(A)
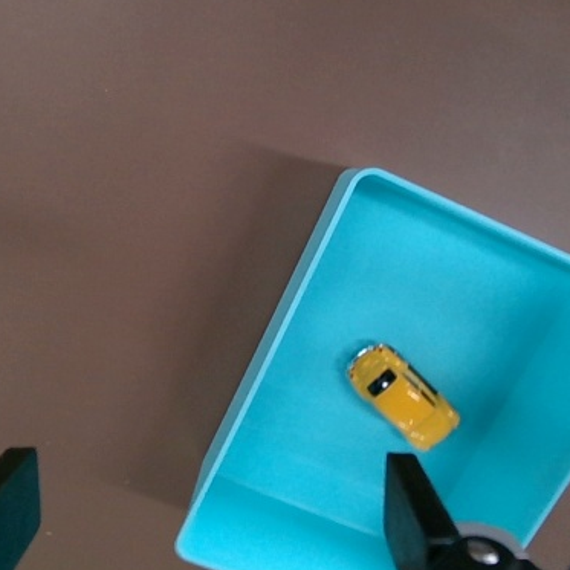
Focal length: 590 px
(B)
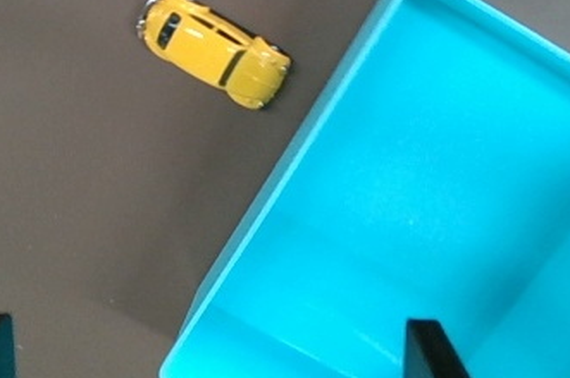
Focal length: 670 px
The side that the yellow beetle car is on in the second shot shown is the left.
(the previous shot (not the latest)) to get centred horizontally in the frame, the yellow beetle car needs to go left.
